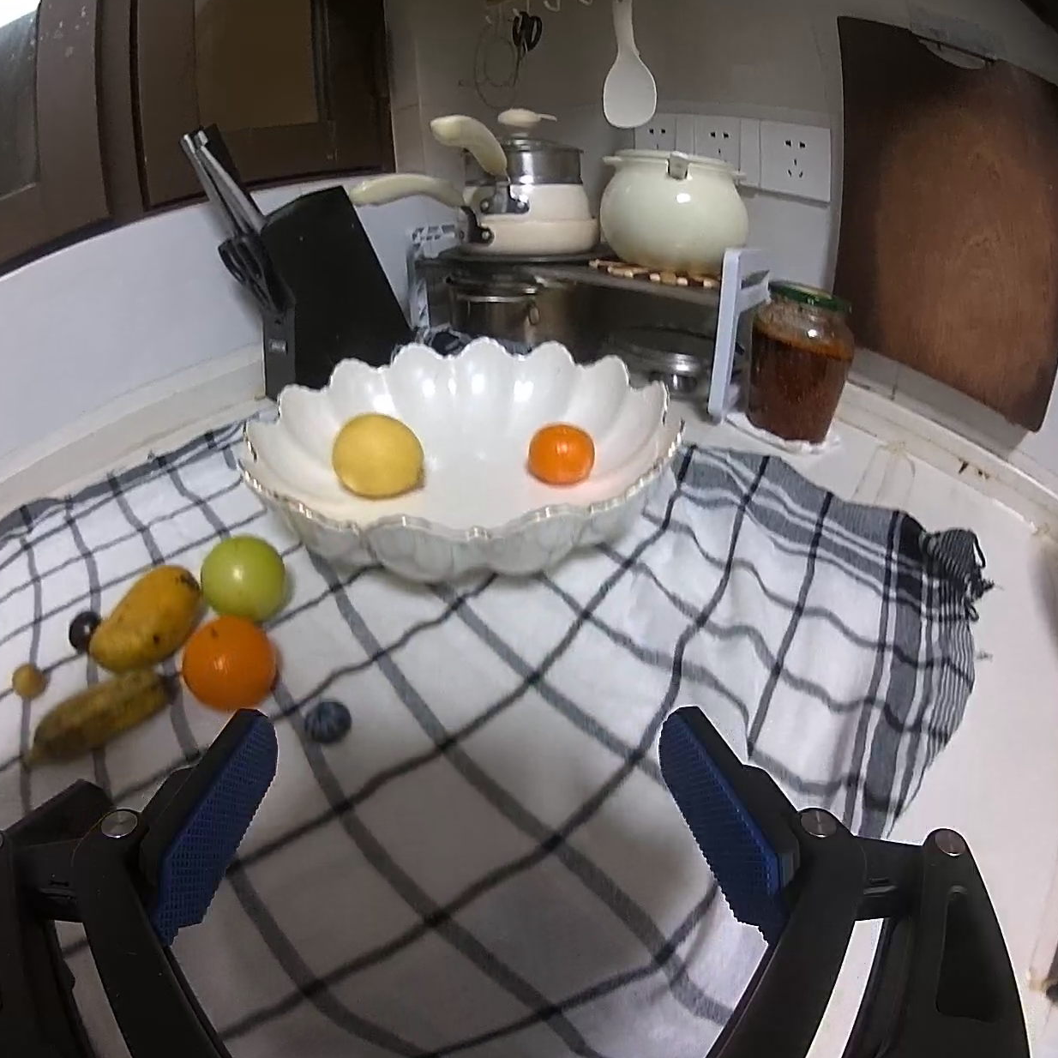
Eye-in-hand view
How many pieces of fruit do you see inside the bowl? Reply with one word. Two
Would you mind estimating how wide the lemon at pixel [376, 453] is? Just about 6.2 cm.
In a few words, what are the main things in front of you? Fruit, bowl, checked cloth, knife block, pots, jar
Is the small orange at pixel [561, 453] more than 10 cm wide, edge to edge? Nope
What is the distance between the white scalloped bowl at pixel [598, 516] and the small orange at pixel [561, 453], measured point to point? 10.8 cm
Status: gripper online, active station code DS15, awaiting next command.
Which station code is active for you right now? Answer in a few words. DS15
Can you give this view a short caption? Kitchen counter with assorted fruit
